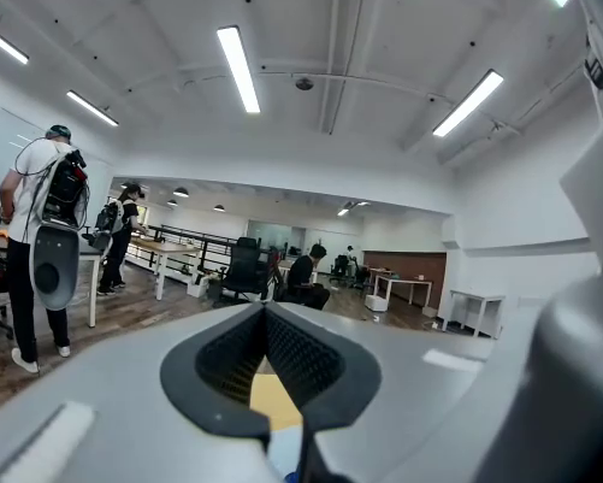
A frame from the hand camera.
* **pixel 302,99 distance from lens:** 2.5 m
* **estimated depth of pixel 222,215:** 5.1 m
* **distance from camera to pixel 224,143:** 3.1 m
